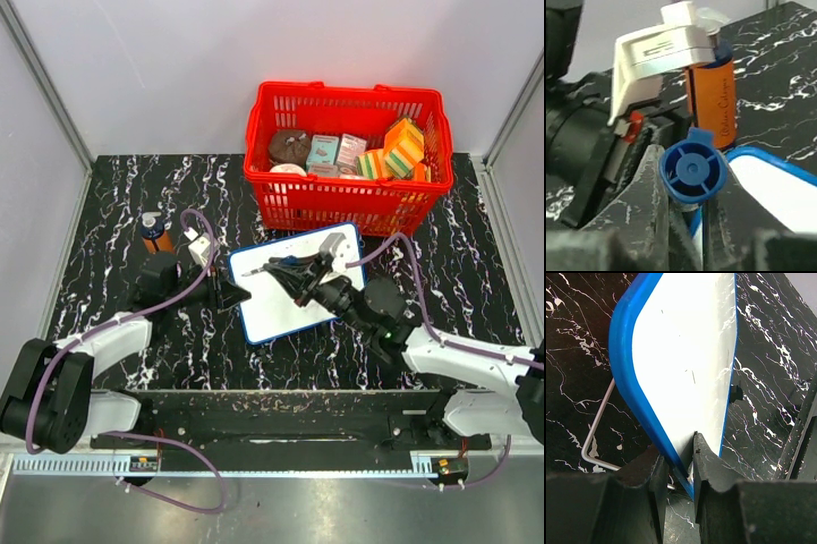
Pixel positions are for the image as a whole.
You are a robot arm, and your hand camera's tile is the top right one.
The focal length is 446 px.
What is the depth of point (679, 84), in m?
0.68
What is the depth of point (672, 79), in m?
0.69
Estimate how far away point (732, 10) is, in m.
0.85
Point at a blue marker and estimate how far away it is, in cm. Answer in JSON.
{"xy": [693, 170], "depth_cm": 9.6}
